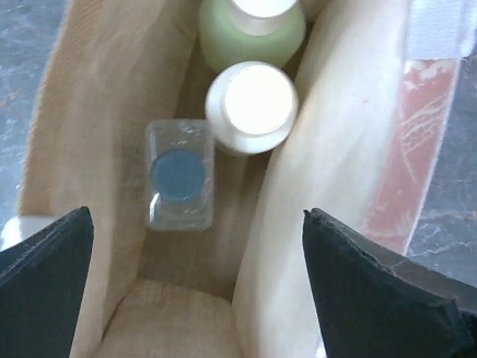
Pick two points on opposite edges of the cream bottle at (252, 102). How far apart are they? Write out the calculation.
Real span ≈ 6.9 cm
Edges: (252, 61), (252, 153)
Apparent span = 153 - 61 = 92 px
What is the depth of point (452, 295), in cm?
7.8
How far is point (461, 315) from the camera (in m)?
0.063
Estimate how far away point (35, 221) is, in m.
0.208
